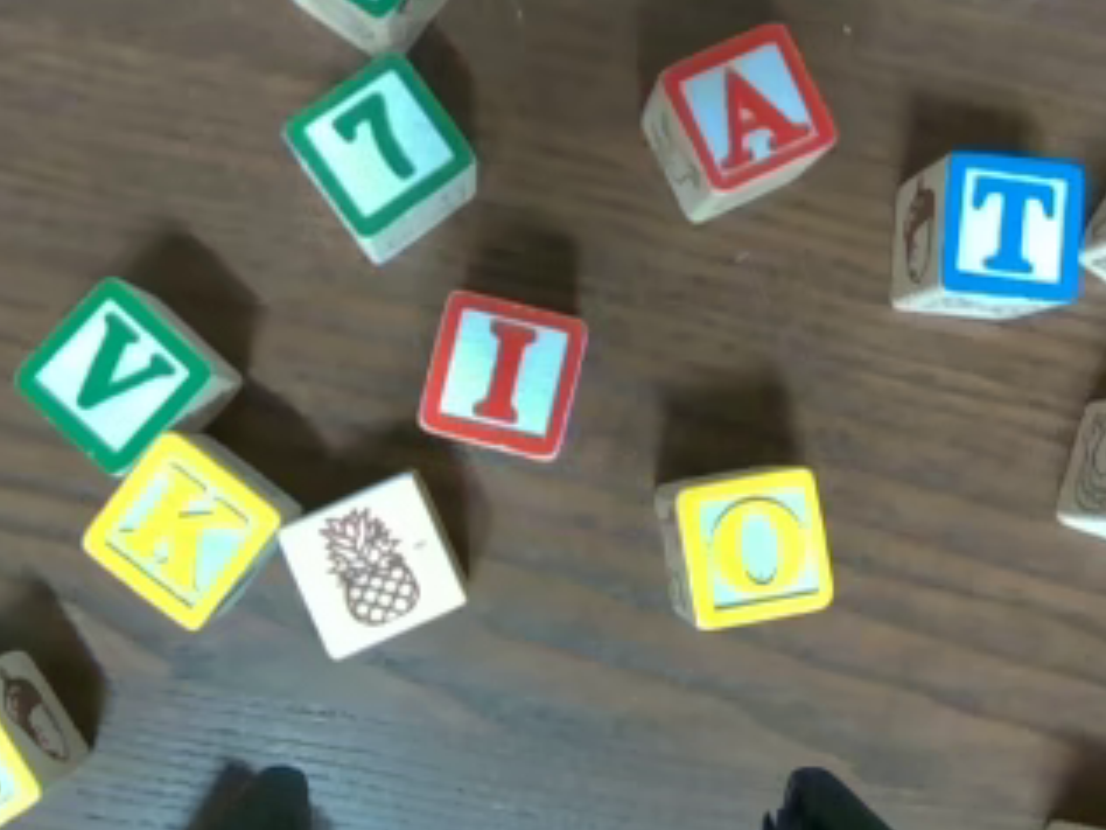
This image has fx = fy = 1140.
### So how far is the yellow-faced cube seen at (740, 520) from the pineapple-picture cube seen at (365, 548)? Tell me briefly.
Around 7.7 cm, point to point.

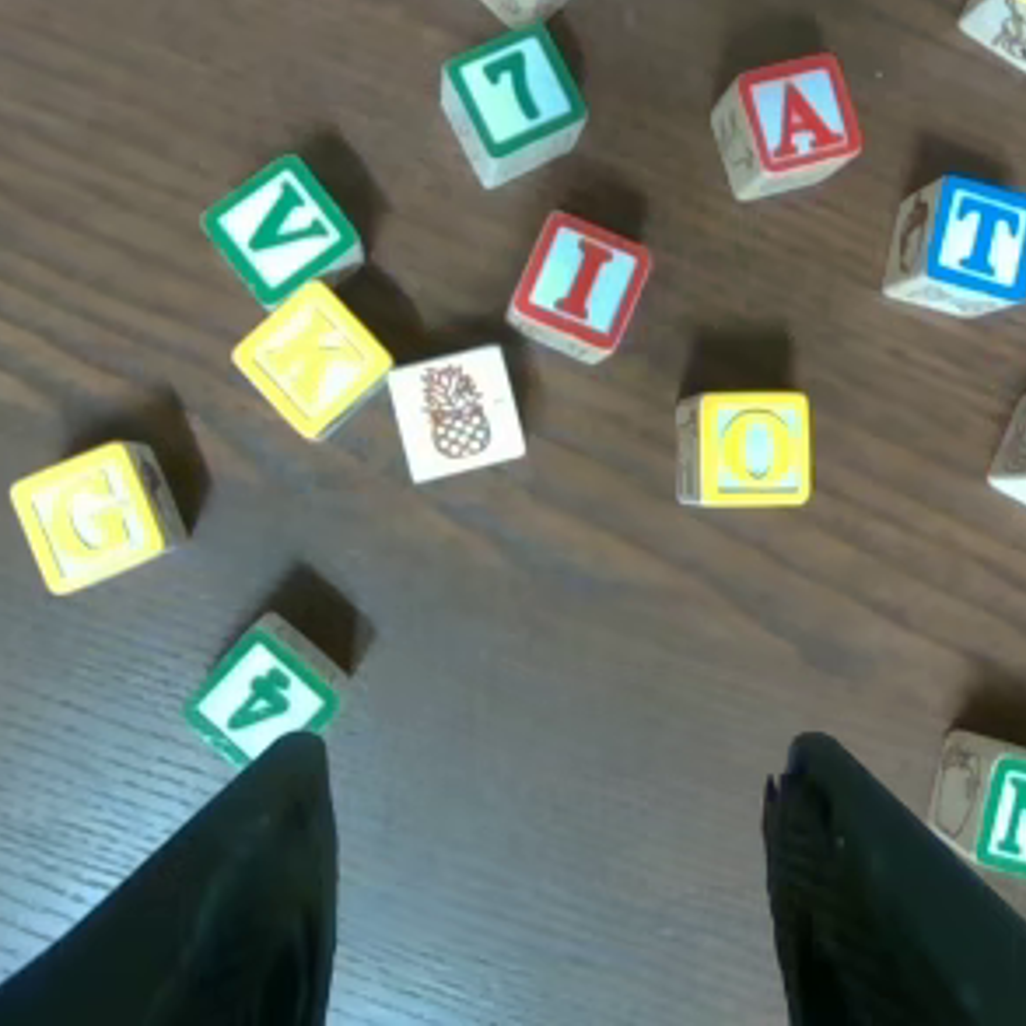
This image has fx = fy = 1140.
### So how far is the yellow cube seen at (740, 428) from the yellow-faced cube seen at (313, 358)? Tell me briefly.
Around 11.2 cm, point to point.

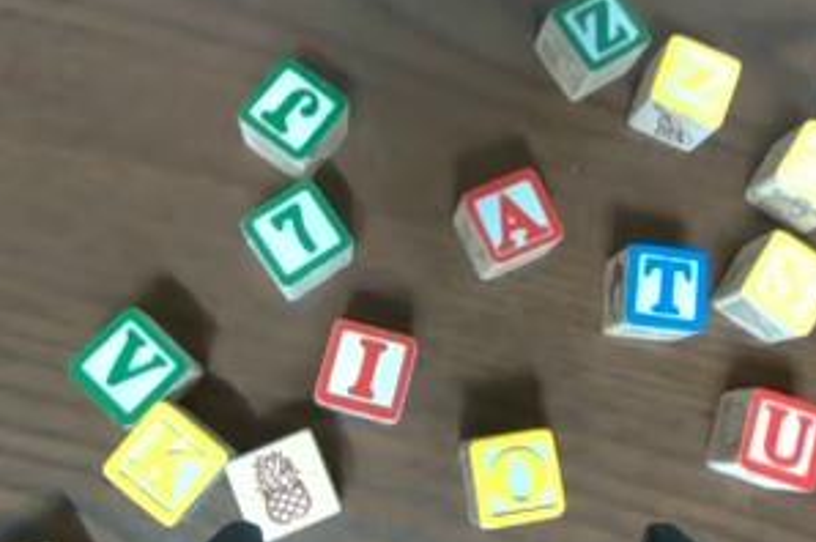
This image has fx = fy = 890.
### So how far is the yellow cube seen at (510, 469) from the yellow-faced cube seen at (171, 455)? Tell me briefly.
Around 11.4 cm, point to point.

